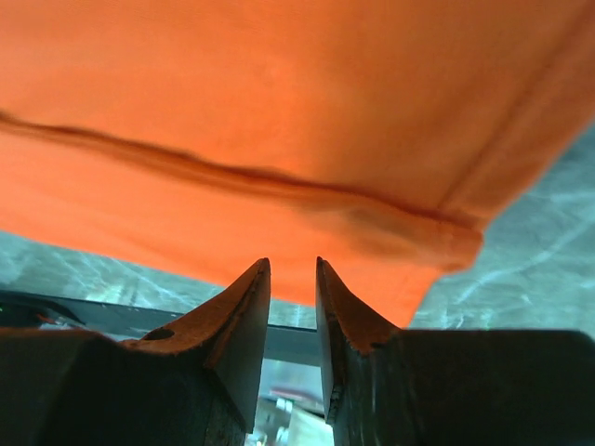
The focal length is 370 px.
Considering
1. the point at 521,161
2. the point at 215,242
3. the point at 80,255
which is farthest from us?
the point at 80,255

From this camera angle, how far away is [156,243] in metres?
0.22

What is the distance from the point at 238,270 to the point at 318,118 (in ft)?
0.43

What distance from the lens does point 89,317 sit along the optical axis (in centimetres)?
48.8

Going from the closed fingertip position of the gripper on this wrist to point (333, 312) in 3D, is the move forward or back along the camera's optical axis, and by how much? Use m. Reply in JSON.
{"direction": "back", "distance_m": 0.060}

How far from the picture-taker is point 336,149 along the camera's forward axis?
125 mm

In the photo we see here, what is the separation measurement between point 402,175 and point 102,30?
104 mm

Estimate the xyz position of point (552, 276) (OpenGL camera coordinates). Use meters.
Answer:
(0.111, -0.025, -0.162)

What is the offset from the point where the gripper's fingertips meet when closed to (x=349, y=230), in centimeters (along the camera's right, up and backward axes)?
(2.4, 1.4, -0.5)

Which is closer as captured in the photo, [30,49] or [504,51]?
[504,51]

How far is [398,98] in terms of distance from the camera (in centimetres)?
10.3

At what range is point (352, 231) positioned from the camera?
0.15 metres

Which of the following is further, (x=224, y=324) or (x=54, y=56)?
(x=54, y=56)

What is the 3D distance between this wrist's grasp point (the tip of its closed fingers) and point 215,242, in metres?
0.07

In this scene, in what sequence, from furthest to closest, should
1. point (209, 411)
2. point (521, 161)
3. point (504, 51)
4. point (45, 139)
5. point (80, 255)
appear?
point (80, 255) → point (45, 139) → point (521, 161) → point (504, 51) → point (209, 411)

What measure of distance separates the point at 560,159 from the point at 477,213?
0.106ft

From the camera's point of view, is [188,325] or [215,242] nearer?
[188,325]

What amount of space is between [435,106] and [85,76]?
0.12 m

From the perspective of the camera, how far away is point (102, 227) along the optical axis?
0.721ft

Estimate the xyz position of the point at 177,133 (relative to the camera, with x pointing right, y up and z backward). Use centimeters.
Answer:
(-4.8, 3.3, -13.6)

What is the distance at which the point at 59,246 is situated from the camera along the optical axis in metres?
0.28

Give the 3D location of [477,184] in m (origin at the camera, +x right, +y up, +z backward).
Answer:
(0.058, 0.012, -0.123)

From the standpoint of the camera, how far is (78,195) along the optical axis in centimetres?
19.4

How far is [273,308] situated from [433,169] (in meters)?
0.20

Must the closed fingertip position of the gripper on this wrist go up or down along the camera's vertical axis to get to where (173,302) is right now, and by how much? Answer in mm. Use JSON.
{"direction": "down", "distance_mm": 58}

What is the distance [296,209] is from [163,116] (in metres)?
0.06

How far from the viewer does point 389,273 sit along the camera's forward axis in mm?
179
